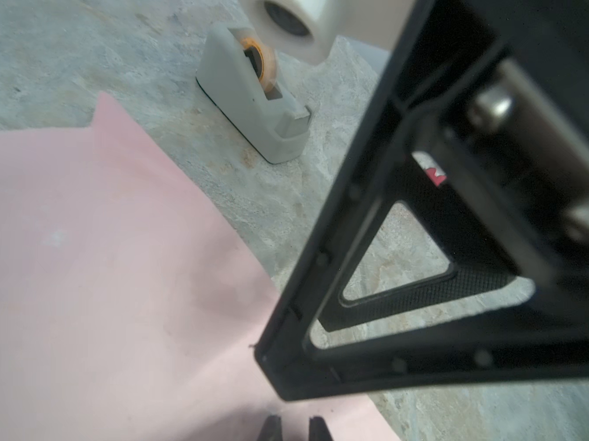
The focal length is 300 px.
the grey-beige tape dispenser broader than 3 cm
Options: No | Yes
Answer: Yes
